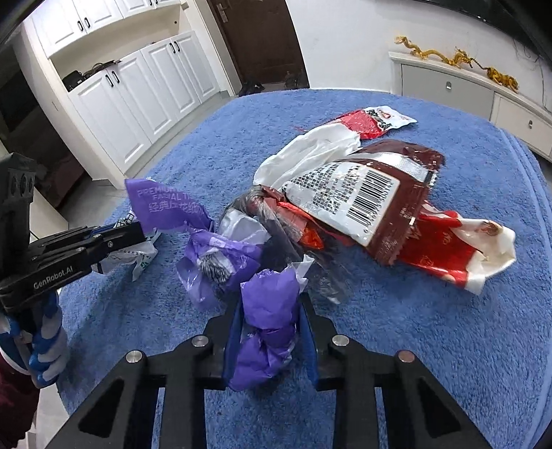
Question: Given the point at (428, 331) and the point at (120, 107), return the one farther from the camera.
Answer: The point at (120, 107).

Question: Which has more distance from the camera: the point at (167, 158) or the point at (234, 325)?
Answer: The point at (167, 158).

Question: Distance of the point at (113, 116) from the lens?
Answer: 119.5 centimeters.

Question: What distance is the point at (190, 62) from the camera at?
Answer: 167.6 centimeters.

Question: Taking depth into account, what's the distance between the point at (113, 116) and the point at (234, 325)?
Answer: 185.4 centimeters.

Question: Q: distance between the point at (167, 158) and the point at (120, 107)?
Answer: 157.2 centimeters.

